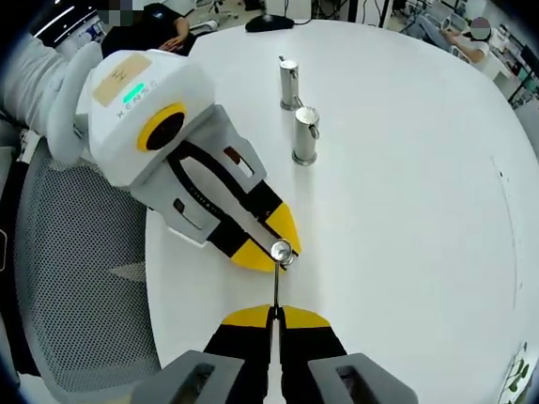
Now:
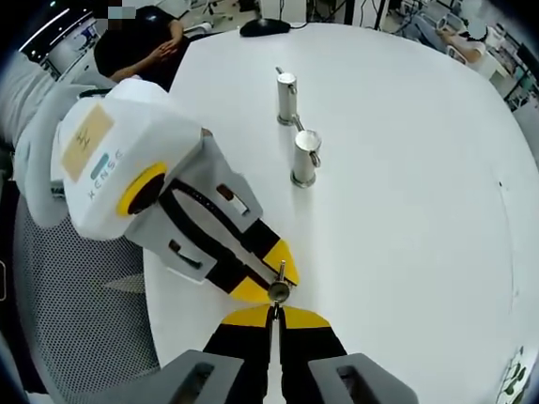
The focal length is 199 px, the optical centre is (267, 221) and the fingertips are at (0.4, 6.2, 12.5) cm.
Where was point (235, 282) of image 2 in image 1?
[236, 245]
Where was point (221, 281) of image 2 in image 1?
[222, 244]
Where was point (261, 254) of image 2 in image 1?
[264, 216]
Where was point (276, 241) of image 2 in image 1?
[278, 204]
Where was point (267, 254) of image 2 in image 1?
[269, 216]
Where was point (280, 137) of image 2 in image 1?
[282, 120]
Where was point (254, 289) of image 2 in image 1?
[256, 253]
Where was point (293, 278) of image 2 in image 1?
[295, 246]
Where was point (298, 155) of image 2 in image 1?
[299, 134]
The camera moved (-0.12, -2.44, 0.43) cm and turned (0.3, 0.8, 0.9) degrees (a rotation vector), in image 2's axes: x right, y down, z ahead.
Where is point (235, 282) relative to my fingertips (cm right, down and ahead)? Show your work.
In image 1: (236, 245)
Lens distortion: too large to triangulate
Depth by eye: about 13.5 cm
Right of the camera: about -2.3 cm
Down from the camera: about 4.3 cm
Offset = (right, down, depth) - fingertips = (-2.3, 4.3, 13.5) - (0.4, 6.2, 12.5) = (-2.7, -1.9, 1.0) cm
If I closed now, would that point be between the fingertips? no
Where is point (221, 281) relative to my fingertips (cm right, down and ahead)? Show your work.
In image 1: (222, 244)
Lens distortion: small
With the camera's turn undone = (222, 244) rotated by (-0.3, -0.8, -0.9) degrees = (219, 246)
Parallax in y = 246 - 281 = -35 px
Pixels from centre = 246 - 221 = 25 px
Depth = (focal length * move down - pixels from centre * move ahead) / parallax = (199 * (-2.44) - 25 * 0.43) / (-35) = (-485.56 - 10.75) / (-35) = -496.31 / (-35) = 14.2 cm
Right of the camera: about -3.5 cm
Down from the camera: about 4.5 cm
Offset = (right, down, depth) - fingertips = (-3.5, 4.5, 14.2) - (0.4, 6.2, 12.5) = (-3.9, -1.7, 1.7) cm
If I closed now, would that point be between the fingertips? no
